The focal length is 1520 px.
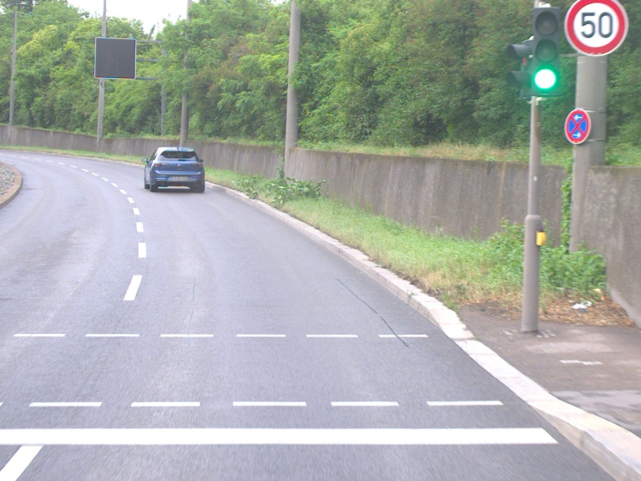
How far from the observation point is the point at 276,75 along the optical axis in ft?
168

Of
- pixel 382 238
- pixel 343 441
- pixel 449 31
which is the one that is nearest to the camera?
pixel 343 441

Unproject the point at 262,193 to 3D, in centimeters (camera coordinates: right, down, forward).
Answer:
(-172, -138, 4498)

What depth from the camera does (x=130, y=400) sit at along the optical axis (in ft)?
35.6

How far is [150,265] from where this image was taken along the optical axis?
2249 cm

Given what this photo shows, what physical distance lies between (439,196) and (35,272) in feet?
28.4

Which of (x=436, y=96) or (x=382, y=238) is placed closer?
(x=382, y=238)

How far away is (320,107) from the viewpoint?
158 ft

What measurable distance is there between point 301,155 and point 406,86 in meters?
12.4

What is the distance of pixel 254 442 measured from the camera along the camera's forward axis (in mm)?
9194

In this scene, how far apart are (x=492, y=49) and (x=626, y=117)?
113 inches

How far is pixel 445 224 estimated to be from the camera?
2669 centimetres

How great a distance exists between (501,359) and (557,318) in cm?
247

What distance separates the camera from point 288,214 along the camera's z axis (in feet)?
119

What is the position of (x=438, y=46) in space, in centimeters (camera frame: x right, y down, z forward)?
(225, -366, 2899)

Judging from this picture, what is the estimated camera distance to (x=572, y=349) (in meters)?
14.0

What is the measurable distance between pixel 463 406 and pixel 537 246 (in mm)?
7183

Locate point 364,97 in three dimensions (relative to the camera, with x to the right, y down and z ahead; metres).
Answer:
(1.20, -3.84, 41.22)

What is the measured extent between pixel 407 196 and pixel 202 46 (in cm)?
4630

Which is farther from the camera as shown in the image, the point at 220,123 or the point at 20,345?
the point at 220,123

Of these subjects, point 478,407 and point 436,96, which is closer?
point 478,407

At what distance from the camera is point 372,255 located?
76.9ft

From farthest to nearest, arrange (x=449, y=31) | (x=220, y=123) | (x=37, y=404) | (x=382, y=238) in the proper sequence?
1. (x=220, y=123)
2. (x=449, y=31)
3. (x=382, y=238)
4. (x=37, y=404)
